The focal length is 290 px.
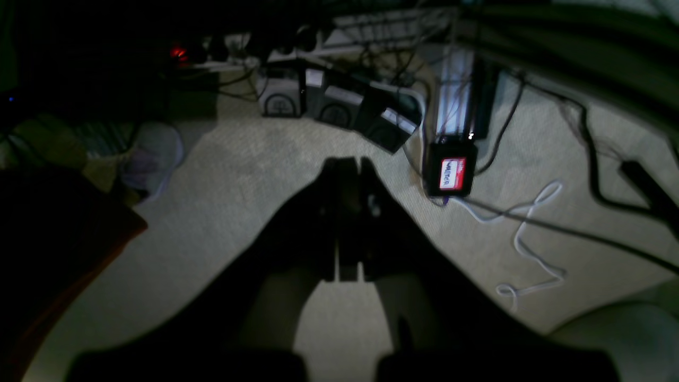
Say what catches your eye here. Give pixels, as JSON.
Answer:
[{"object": "looped white cable", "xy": [521, 248]}, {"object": "red-and-white label", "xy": [451, 174]}]

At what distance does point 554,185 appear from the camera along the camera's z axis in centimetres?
69.0

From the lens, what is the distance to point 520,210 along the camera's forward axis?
0.735 metres

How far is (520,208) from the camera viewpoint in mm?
733
